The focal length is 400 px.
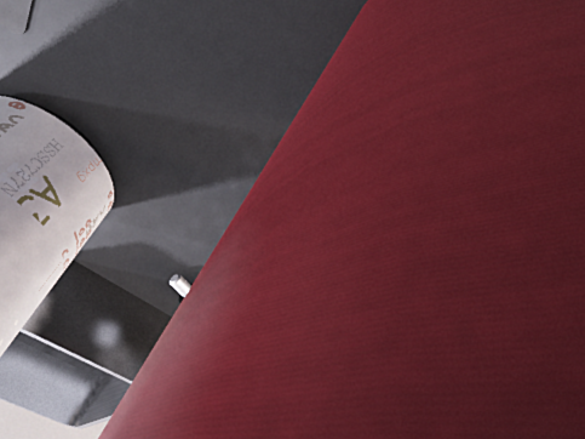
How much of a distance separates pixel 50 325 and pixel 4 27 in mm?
115

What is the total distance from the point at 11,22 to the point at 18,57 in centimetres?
1.1

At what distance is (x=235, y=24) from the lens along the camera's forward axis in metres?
0.096

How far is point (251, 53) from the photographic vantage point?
101mm

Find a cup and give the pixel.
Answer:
(409, 246)

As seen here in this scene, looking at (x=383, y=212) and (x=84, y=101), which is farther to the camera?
(x=84, y=101)

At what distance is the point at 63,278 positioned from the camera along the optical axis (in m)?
0.179

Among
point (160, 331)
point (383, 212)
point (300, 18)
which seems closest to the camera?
point (383, 212)

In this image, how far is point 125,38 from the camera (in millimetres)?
104

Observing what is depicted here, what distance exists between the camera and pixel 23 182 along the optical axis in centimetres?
10.6

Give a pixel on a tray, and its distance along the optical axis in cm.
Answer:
[85,332], 17.5 cm

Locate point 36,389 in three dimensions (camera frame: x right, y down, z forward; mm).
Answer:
(-163, 109, 256)

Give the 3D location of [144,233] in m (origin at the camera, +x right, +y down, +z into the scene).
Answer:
(-0.060, 0.006, 0.161)

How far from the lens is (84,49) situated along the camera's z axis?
0.108 m

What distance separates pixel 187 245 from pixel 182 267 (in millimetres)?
16

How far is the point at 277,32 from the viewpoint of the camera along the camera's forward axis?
3.77 inches

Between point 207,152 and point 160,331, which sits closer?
point 207,152

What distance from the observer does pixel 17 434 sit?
51.1cm

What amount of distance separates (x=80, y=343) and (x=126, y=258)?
4.0 cm
